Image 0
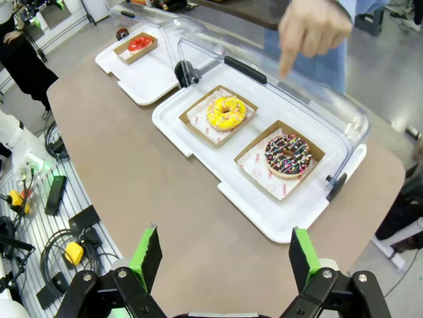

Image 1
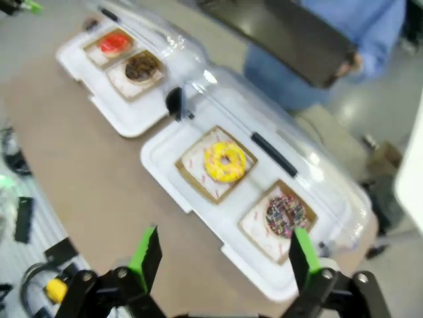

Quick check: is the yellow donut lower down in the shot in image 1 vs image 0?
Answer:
Yes.
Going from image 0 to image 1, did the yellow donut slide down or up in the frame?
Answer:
Down.
